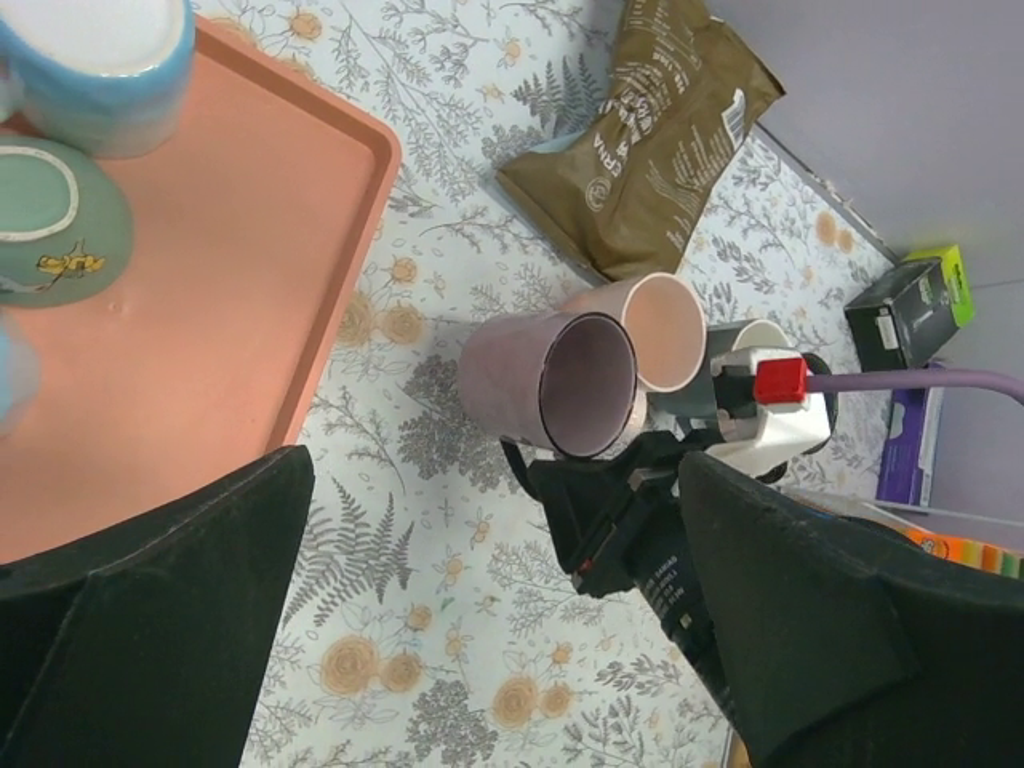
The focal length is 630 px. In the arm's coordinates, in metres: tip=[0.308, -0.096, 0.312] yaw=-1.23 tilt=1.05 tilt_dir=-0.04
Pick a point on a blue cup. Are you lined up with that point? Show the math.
Blue cup: at (90, 63)
Going straight down, the gripper lands at: (248, 440)
Error right in the picture ≈ -0.088 m
Error up in the picture ≈ 0.163 m
Picture right, in the arm's axes = (cos(yaw), sin(yaw)) = (cos(-1.23), sin(-1.23)) = (0.334, -0.942)
Picture up, in the arm's axes = (-sin(yaw), cos(yaw)) = (0.942, 0.334)
Move = error right * picture right + error up * picture up = -0.088 * (0.334, -0.942) + 0.163 * (0.942, 0.334) = (0.124, 0.137) m
New position = tip + move = (0.308, -0.096) + (0.124, 0.137) = (0.432, 0.041) m
Length of the move = sqrt(0.124^2 + 0.137^2) = 0.185 m
Lined up (within 0.02 m)? 0.185 >= 0.02, so no
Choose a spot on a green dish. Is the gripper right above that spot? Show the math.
Green dish: at (40, 216)
Going straight down, the gripper lands at: (248, 440)
Error right in the picture ≈ -0.104 m
Error up in the picture ≈ 0.102 m
Picture right, in the arm's axes = (cos(yaw), sin(yaw)) = (cos(-1.23), sin(-1.23)) = (0.334, -0.942)
Picture up, in the arm's axes = (-sin(yaw), cos(yaw)) = (0.942, 0.334)
Move = error right * picture right + error up * picture up = -0.104 * (0.334, -0.942) + 0.102 * (0.942, 0.334) = (0.061, 0.132) m
New position = tip + move = (0.308, -0.096) + (0.061, 0.132) = (0.369, 0.036) m
Length of the move = sqrt(0.061^2 + 0.132^2) = 0.145 m
Lined up (within 0.02 m)? 0.145 >= 0.02, so no
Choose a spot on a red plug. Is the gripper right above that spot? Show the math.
Red plug: at (780, 381)
Going straight down, the gripper lands at: (248, 440)
Error right in the picture ≈ 0.151 m
Error up in the picture ≈ 0.028 m
Picture right, in the arm's axes = (cos(yaw), sin(yaw)) = (cos(-1.23), sin(-1.23)) = (0.334, -0.942)
Picture up, in the arm's axes = (-sin(yaw), cos(yaw)) = (0.942, 0.334)
Move = error right * picture right + error up * picture up = 0.151 * (0.334, -0.942) + 0.028 * (0.942, 0.334) = (0.077, -0.133) m
New position = tip + move = (0.308, -0.096) + (0.077, -0.133) = (0.385, -0.229) m
Length of the move = sqrt(0.077^2 + (-0.133)^2) = 0.154 m
Lined up (within 0.02 m)? 0.154 >= 0.02, so no
